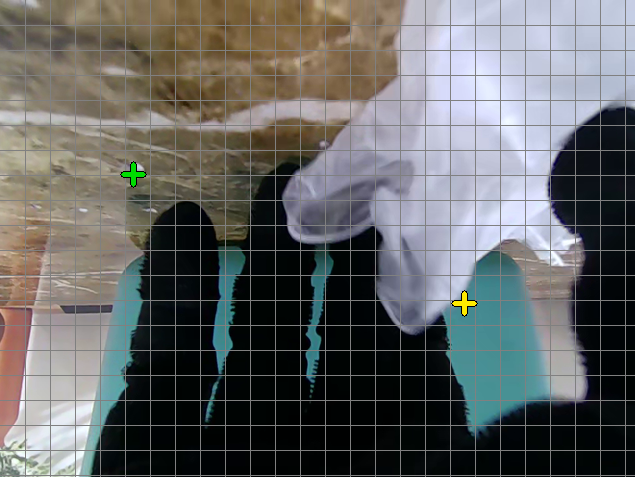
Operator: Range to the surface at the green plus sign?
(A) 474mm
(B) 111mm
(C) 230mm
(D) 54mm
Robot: (B) 111mm
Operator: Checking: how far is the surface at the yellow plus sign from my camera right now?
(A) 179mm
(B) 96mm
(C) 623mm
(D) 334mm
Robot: (A) 179mm
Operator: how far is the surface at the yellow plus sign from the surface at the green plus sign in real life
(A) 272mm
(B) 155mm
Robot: (B) 155mm
